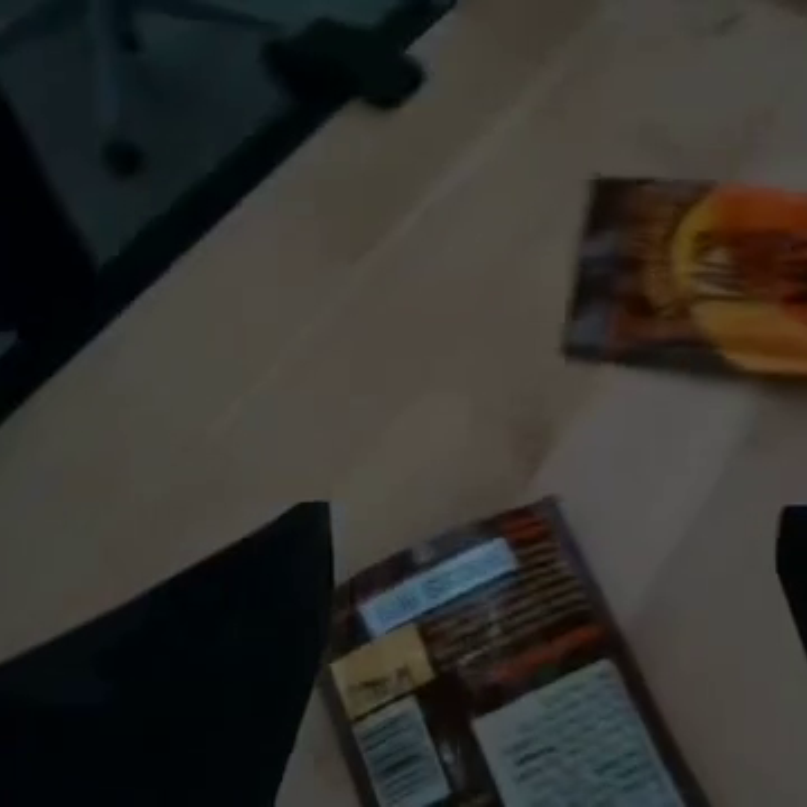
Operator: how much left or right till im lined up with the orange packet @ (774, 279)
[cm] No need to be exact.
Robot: Right 8 centimeters
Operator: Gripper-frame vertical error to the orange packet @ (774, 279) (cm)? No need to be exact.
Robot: Up 1 centimeter
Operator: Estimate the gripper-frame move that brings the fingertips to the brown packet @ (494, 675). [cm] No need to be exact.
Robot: Left 1 centimeter, down 7 centimeters and forward 5 centimeters
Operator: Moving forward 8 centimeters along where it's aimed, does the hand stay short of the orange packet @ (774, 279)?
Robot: Yep
